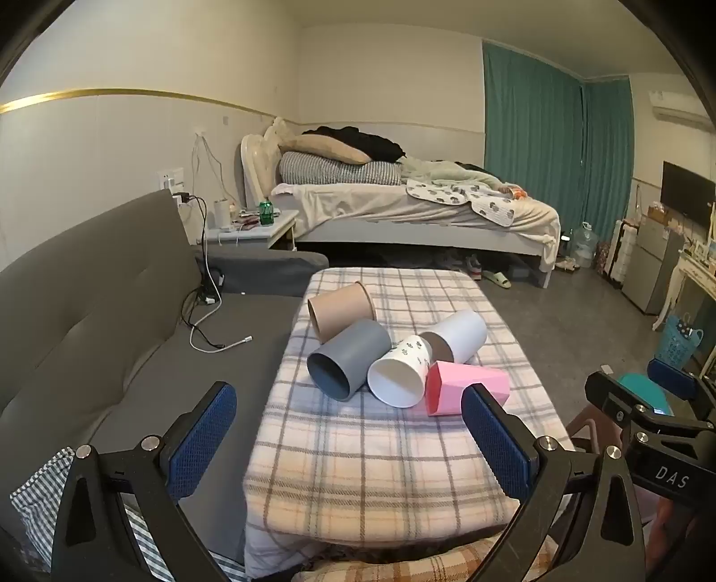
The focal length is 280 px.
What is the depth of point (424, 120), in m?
2.45
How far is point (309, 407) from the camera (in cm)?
32.8
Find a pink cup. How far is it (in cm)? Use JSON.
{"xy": [446, 380], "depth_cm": 28.2}
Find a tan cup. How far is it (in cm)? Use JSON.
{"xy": [334, 310], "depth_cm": 40.4}
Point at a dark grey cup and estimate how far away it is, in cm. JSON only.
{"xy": [339, 352], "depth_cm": 32.0}
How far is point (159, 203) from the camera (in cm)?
74.6
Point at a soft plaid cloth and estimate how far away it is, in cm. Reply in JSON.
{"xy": [361, 471], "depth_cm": 25.1}
